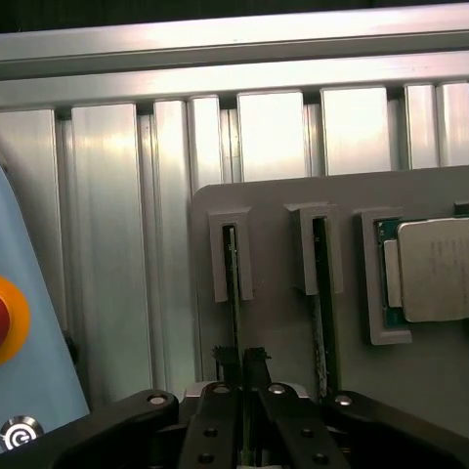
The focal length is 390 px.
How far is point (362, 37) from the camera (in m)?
0.18
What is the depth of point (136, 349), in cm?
18.3
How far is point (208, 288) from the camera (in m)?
0.18
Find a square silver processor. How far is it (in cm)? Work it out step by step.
Position in the image: (444, 251)
Endpoints: (442, 218), (448, 320)
Size in the image = sqrt((448 - 442)^2 + (320 - 218)^2) = 102 px
Real size: about 4.3 cm
Distance = focal length * real size / size in the image = 390 * 4.3 / 102 = 16.4 cm
